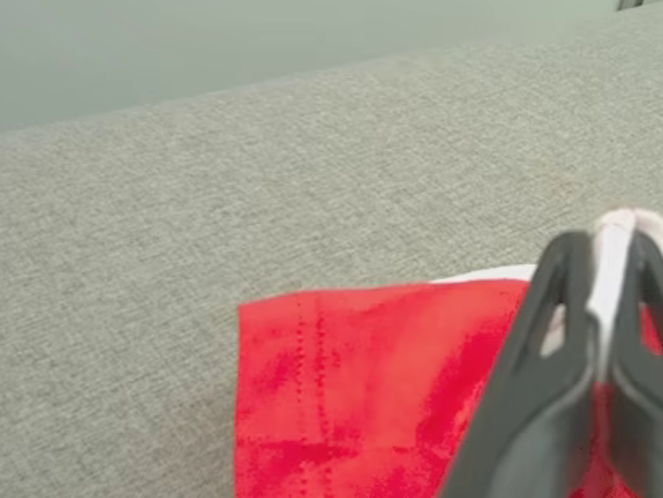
depth check: the spot at (175, 386) vs the spot at (256, 135), which is farther
spot at (256, 135)
What distance separates the spot at (420, 409) from the camera? [mm] Number only.
179
Depth estimate for the spot at (161, 167), please. [mm] Number only.
285
Is the spot at (75, 55) further away from the camera than the spot at (440, 265)? Reply YES or NO.
YES
Could you work out the distance between the spot at (396, 424) and the spot at (175, 386)? [mm] Number only.
60
At what distance from the camera does the spot at (396, 424) appear? [mm] Number only.
176
Estimate, in the real 3D scene, the distance from the spot at (256, 135) to the spot at (440, 265). [mm] Number only.
93
